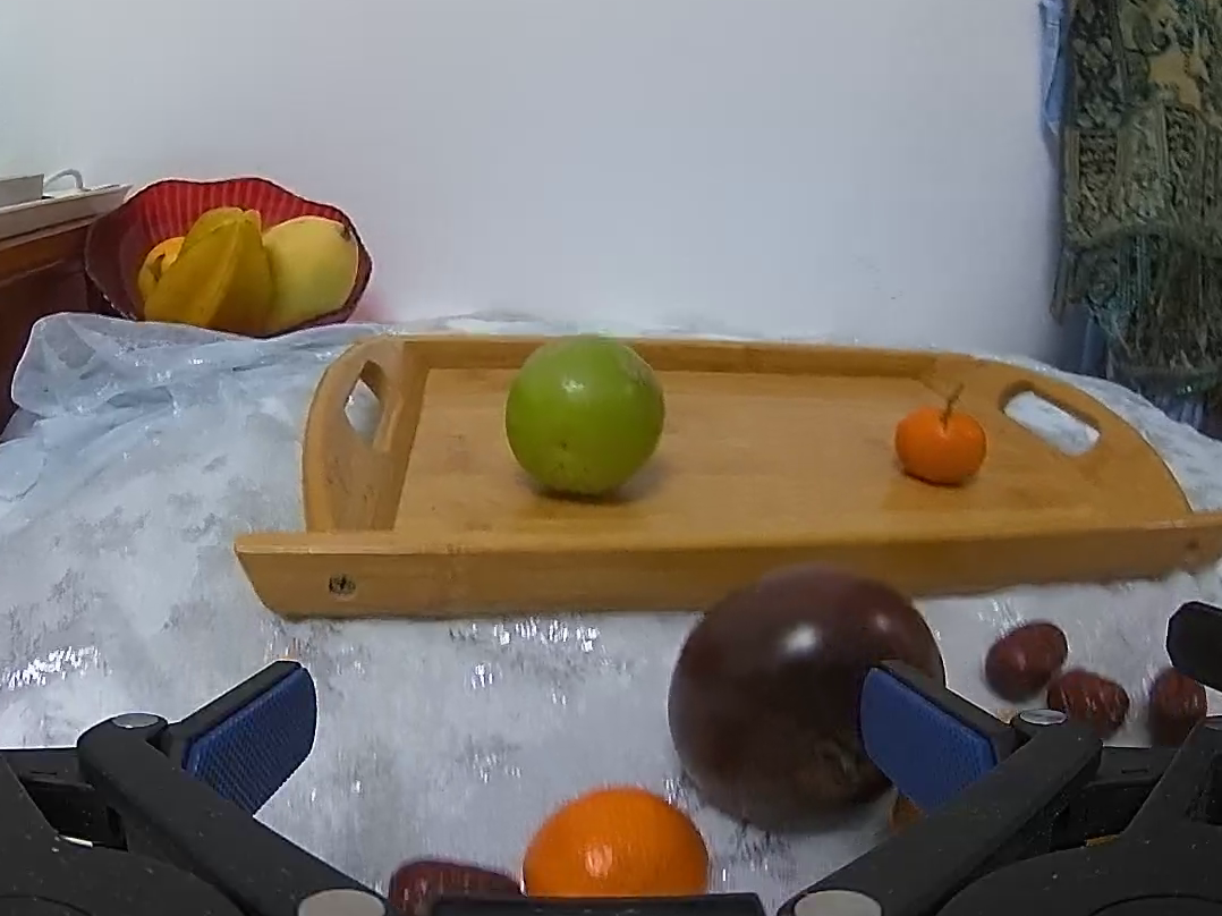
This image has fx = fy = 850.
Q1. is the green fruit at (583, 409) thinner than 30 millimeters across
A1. no

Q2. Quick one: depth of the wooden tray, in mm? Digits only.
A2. 360

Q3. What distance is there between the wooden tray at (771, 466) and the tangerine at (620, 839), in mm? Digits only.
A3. 239

